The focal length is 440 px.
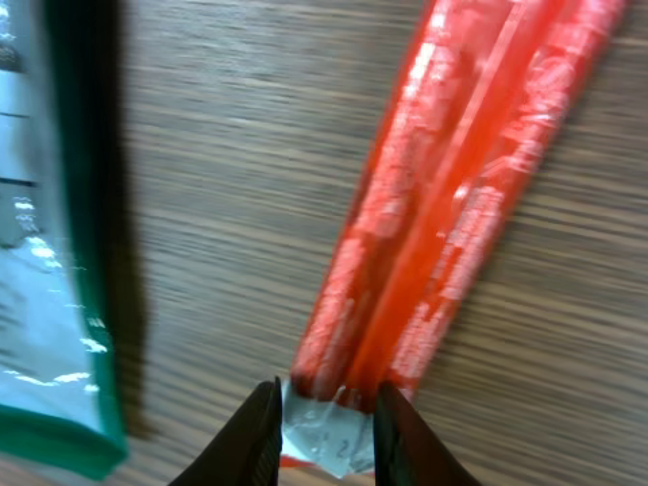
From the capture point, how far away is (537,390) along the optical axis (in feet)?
0.311

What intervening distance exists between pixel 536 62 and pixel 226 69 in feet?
0.201

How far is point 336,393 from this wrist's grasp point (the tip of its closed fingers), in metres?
0.007

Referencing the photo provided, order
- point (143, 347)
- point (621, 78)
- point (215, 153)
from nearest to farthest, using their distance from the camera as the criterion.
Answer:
point (621, 78), point (215, 153), point (143, 347)

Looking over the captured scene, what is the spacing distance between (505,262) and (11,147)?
0.112 meters

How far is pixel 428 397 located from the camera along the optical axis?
0.104 m

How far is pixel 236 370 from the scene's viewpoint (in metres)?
0.120

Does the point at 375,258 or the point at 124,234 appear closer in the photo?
the point at 375,258

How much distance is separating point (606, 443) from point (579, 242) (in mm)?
47

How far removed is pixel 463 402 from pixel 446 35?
0.079m

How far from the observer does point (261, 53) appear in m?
0.091

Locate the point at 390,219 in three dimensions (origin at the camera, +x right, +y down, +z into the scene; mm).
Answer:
(14, -5, 89)

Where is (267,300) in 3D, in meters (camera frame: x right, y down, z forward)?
(-0.014, 0.014, 0.110)

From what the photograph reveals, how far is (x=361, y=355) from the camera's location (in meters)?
0.098

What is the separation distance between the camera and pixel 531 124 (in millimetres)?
77

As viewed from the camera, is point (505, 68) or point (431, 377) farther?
point (431, 377)

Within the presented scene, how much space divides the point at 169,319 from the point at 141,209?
0.103ft

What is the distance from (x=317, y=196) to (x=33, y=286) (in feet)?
0.268

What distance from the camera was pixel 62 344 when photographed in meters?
0.123

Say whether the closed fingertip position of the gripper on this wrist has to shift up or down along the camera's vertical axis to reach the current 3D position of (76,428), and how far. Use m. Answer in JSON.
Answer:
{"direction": "down", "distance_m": 0.024}

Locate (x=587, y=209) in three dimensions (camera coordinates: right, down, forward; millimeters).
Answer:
(49, -6, 81)

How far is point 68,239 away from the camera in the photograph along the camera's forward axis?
10.6cm

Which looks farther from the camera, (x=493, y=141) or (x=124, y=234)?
(x=124, y=234)

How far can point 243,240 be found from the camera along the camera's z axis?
106 mm

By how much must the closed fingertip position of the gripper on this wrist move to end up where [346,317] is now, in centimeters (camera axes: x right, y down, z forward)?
(0.4, -1.8, 0.1)

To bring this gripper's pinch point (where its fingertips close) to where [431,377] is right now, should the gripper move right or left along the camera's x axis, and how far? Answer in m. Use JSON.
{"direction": "right", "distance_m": 0.024}

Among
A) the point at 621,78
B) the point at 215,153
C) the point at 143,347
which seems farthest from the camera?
the point at 143,347
